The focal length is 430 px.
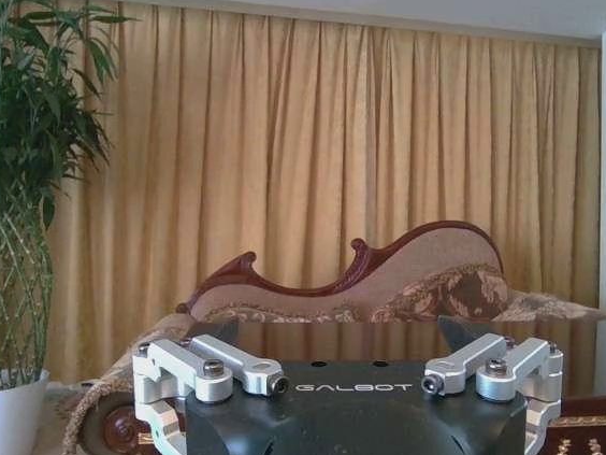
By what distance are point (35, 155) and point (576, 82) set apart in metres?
3.331

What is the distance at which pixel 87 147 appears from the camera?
7.138ft

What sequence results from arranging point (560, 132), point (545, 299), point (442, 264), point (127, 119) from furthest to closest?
point (560, 132)
point (127, 119)
point (442, 264)
point (545, 299)

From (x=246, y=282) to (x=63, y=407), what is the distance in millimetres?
1288

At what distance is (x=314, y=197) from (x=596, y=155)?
6.671 feet

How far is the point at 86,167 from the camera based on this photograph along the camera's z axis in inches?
99.19

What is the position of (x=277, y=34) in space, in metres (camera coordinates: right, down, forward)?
(-0.159, -1.215, 2.669)

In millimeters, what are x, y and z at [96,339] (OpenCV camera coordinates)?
(-1220, 661, 2536)

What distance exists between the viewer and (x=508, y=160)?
2.871 metres

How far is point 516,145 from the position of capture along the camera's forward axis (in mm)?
2897

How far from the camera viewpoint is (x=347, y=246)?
261.4 cm

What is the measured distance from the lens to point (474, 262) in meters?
2.164

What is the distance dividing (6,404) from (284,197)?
170.2cm

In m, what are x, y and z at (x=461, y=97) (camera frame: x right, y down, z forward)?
(1.074, -0.882, 2.821)

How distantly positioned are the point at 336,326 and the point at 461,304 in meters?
1.198

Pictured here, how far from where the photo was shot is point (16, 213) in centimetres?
185.7

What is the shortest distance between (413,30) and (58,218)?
8.231ft

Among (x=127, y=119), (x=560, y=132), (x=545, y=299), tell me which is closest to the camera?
(x=545, y=299)

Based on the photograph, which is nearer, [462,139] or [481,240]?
[481,240]

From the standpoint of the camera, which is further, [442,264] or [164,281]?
[164,281]

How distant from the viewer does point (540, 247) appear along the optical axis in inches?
111.34

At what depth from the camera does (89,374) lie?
8.296 ft
